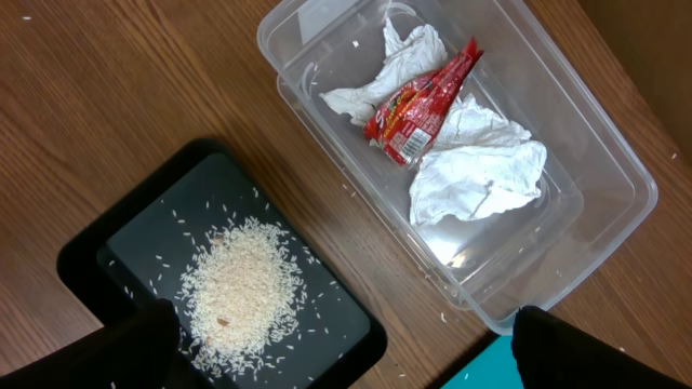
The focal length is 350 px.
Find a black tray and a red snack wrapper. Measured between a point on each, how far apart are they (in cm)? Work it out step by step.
Black tray: pixel (109, 263), depth: about 34.4 cm
Red snack wrapper: pixel (404, 124), depth: about 34.8 cm
Offset across the image: about 32.2 cm
Depth offset = 34.8 - 34.4 = 0.4 cm
Total distance = sqrt(offset across the image^2 + depth offset^2) = sqrt(32.2^2 + 0.4^2) = 32.2 cm
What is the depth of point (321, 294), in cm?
36.5
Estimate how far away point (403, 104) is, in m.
0.341
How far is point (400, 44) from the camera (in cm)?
35.6
